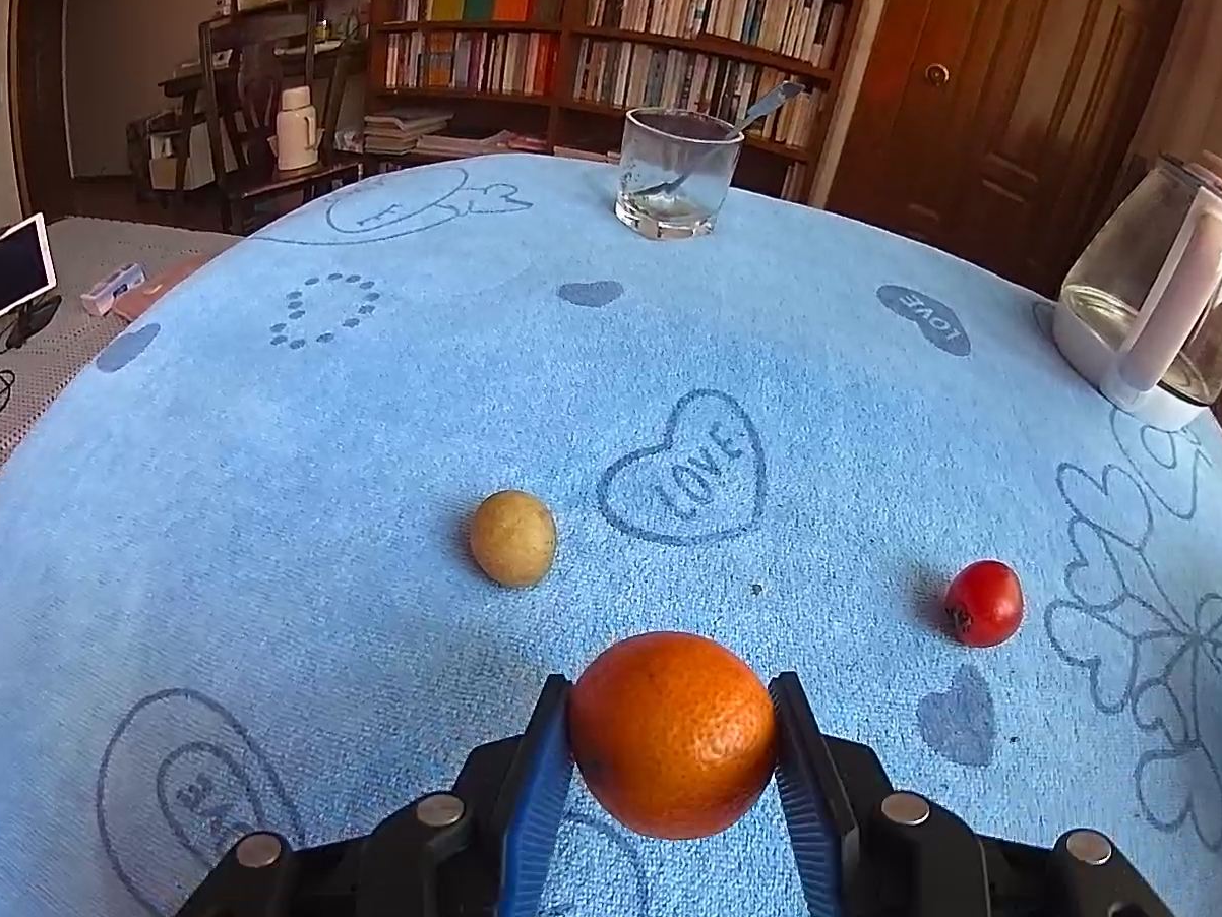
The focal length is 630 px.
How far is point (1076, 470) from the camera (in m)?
0.28
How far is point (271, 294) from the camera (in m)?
0.25
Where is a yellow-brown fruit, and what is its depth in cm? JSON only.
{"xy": [513, 538], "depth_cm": 16.9}
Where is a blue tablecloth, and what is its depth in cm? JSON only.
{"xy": [375, 431], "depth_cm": 20.7}
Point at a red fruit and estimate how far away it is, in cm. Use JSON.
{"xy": [985, 604], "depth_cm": 18.5}
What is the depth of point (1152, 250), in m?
0.32
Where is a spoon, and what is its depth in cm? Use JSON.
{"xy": [770, 106], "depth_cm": 29.3}
